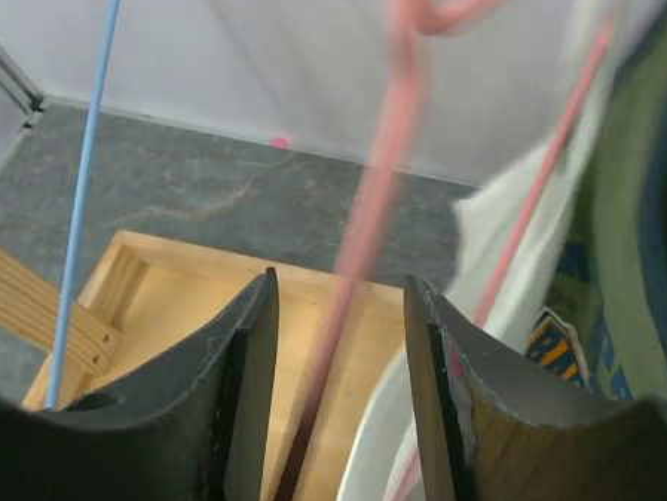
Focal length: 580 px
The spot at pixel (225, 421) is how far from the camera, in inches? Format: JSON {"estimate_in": 3.4}
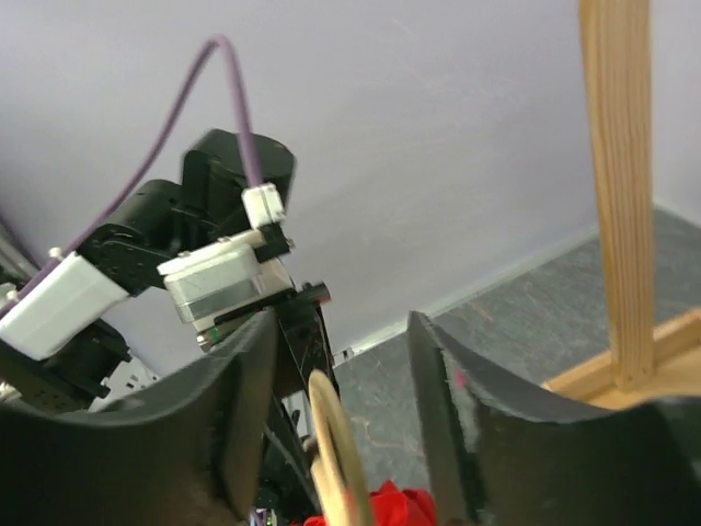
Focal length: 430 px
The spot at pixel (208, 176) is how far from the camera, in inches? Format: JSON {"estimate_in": 10.7}
